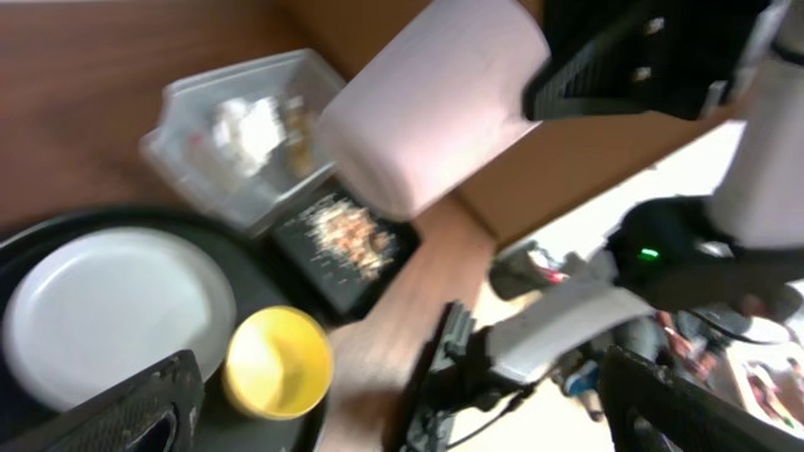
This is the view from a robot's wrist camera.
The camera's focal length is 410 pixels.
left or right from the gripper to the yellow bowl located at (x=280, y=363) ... left
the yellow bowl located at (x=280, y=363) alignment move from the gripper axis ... left 14.6 cm; down 28.9 cm
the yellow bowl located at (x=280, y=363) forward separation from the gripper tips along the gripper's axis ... 29.4 cm
